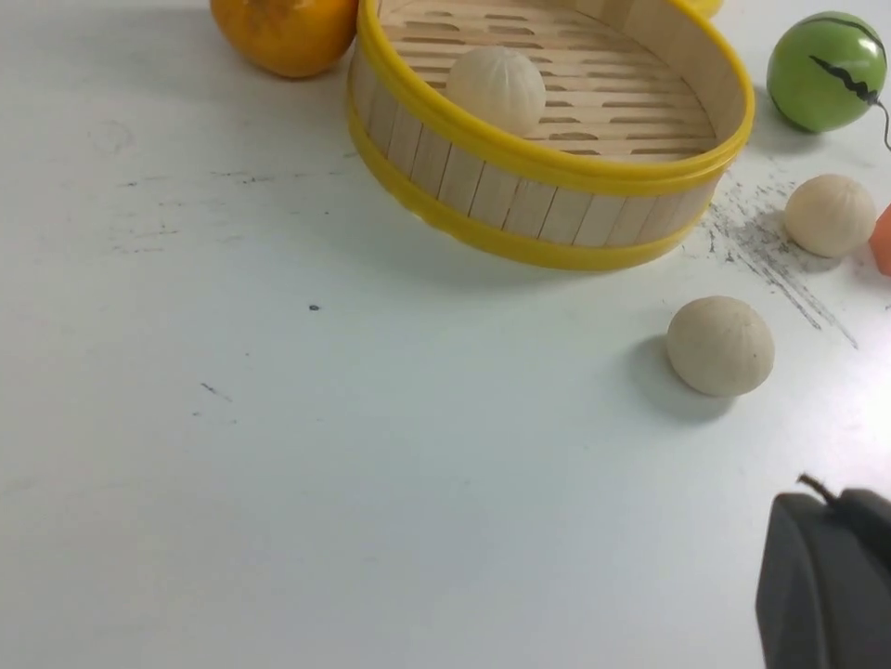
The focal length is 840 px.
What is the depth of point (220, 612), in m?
0.29
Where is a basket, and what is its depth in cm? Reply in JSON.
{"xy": [582, 196], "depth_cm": 40.7}
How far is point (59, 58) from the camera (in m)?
0.44
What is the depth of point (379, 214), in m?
0.43
